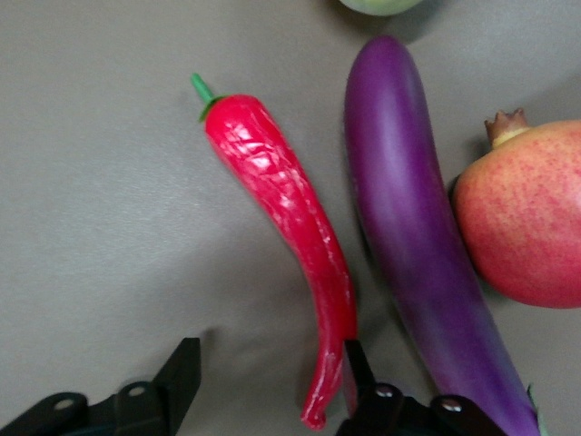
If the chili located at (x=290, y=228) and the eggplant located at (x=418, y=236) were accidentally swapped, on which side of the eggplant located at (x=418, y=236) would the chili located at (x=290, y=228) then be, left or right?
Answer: right
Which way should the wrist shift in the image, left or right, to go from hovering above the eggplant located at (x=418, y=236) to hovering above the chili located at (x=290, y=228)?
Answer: left
